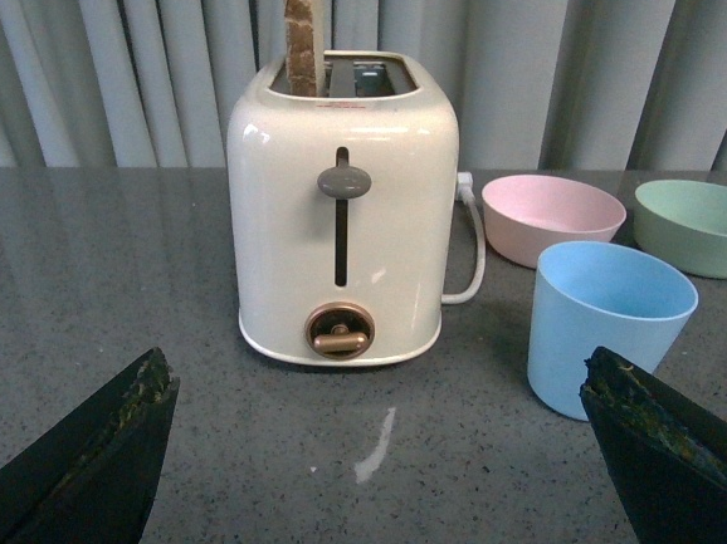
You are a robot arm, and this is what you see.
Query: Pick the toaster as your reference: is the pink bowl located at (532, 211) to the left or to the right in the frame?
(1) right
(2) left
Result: (1)
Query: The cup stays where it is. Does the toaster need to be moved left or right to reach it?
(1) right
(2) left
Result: (1)
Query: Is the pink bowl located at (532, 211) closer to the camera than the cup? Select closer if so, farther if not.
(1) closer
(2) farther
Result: (2)
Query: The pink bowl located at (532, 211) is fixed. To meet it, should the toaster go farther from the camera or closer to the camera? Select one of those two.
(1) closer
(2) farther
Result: (2)
